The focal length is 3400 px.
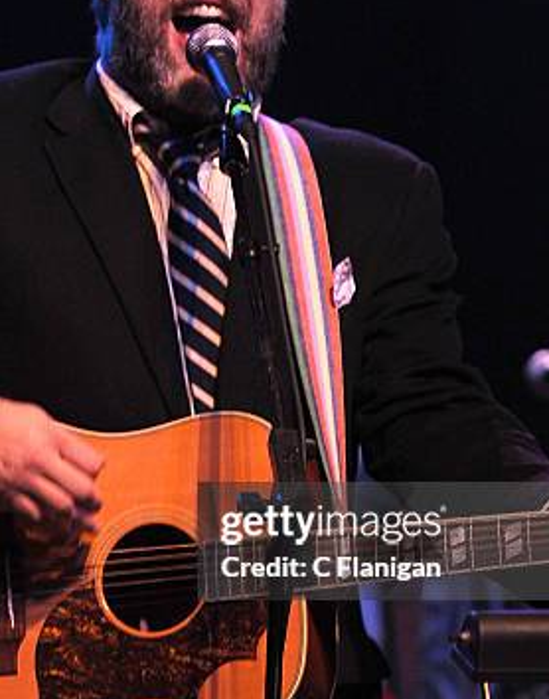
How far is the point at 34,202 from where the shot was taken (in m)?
6.27

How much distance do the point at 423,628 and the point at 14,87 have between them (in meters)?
3.49

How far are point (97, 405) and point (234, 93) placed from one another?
93 centimetres

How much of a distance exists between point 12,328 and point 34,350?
0.25 ft

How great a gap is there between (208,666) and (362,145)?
1704 millimetres

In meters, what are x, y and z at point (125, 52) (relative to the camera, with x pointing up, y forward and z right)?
(0.57, 6.56, -0.29)

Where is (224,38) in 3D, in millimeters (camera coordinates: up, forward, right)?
(515, 5635, -83)

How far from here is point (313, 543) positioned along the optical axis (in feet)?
17.5

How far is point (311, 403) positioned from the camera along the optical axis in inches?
240

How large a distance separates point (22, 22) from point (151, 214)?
2254 millimetres

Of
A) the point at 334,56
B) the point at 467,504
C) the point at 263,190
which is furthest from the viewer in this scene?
the point at 334,56

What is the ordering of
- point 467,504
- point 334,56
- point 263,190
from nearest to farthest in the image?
point 263,190 < point 467,504 < point 334,56

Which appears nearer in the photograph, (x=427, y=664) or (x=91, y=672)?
(x=91, y=672)

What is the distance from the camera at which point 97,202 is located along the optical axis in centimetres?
631

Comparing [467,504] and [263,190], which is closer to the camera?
[263,190]

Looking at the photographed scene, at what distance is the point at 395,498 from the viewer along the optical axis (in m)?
6.32

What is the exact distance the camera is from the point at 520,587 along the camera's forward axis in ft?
18.8

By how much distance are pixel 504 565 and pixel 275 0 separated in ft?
4.87

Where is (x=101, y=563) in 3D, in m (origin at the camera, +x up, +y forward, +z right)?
(-0.35, 5.57, -0.28)

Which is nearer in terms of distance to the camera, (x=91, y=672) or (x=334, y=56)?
(x=91, y=672)

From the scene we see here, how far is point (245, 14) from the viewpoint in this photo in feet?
21.2

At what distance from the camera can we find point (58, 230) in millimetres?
6224

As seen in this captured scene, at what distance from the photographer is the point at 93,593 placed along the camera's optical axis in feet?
18.2
